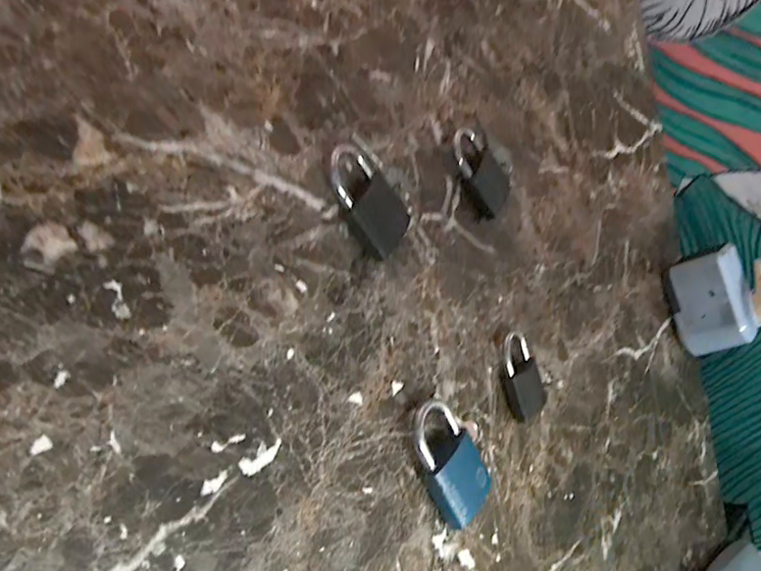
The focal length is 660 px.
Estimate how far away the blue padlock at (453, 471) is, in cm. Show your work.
Physical size ≈ 6.0 cm
Opposite edges: (421, 407), (475, 515)
Apparent size = √((475 - 421)² + (515 - 407)²) = 121 px
Distance from the camera = focal length × physical size / apparent size = 660 × 6.0 / 121 = 32.7 cm
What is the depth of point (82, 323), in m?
0.22
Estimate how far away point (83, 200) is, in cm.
22.0
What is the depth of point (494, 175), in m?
0.40
